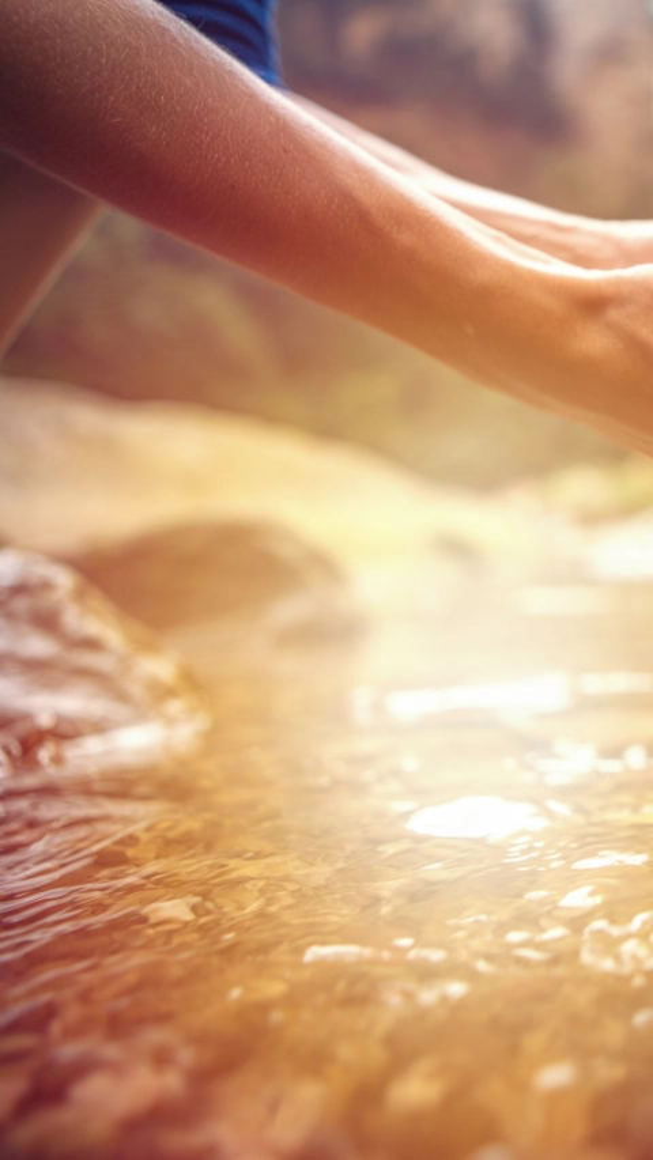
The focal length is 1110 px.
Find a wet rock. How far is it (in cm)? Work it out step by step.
Position in the image: (225, 578)
Endpoints: (75, 562), (350, 594)
Apparent span = √((350 - 75)² + (594 - 562)²) = 277 px
True span ≈ 38.0 cm
Depth = focal length · true span / apparent span = 1110 · 38.0 / 277 = 152.3 cm
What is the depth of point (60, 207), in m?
0.391
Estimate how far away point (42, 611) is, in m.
0.626
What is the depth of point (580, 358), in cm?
32.9
